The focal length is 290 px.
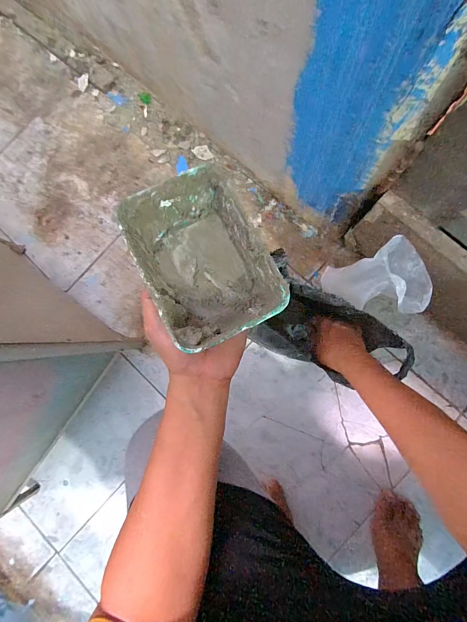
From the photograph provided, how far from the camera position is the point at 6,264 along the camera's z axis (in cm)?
55.9

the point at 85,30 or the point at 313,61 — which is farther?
the point at 85,30

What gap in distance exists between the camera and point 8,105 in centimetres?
73.0

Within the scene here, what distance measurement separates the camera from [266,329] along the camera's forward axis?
0.52m

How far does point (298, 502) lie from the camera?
56.5 centimetres

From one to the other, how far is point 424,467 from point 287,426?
11.93 inches

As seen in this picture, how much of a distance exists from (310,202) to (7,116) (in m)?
0.77

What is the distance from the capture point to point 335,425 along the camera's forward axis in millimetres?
596

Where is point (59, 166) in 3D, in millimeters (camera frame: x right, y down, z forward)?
(-416, -346, 704)

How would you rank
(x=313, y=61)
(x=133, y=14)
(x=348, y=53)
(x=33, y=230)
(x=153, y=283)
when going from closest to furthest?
1. (x=153, y=283)
2. (x=348, y=53)
3. (x=313, y=61)
4. (x=133, y=14)
5. (x=33, y=230)

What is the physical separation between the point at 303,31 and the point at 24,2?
2.853 ft

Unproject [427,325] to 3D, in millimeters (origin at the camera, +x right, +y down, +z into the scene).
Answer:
(384, 29, 584)

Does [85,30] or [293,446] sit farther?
[85,30]

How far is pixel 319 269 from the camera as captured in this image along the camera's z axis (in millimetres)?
639

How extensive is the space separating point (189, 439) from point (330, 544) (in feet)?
1.56

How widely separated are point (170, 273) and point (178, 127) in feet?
1.87

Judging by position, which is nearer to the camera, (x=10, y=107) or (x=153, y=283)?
(x=153, y=283)

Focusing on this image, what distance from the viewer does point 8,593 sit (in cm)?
60.5

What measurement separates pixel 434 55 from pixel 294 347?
0.38m

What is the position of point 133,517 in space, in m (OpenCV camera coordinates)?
(-0.097, 0.200, 0.285)

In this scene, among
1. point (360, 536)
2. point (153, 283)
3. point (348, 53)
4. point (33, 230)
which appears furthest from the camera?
point (33, 230)

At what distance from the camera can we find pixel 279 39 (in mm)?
343

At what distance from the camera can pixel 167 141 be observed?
70.5 cm
